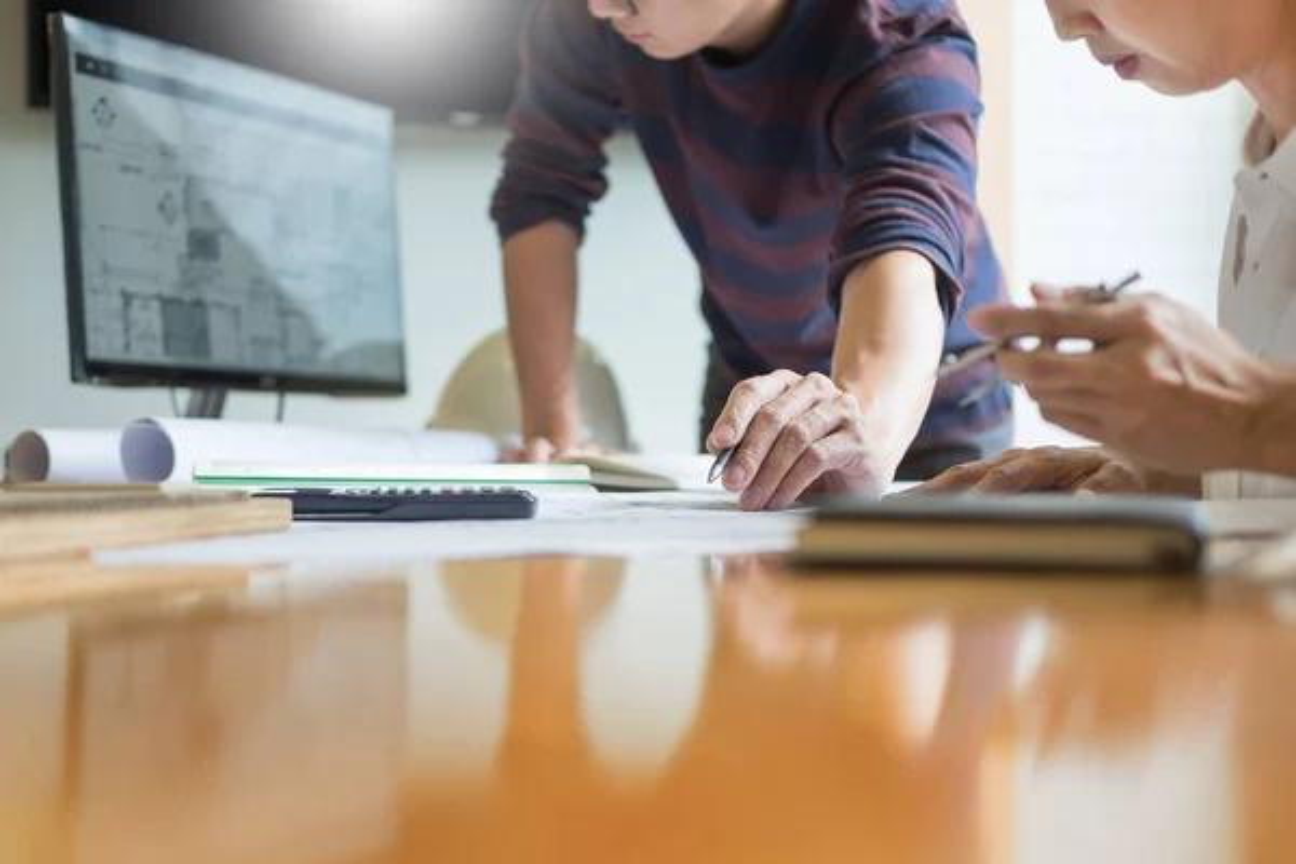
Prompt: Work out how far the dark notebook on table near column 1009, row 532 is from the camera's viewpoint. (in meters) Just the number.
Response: 1.0

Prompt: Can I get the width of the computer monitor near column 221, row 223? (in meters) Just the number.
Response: 0.5

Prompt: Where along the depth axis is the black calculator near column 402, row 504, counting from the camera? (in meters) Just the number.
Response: 1.4

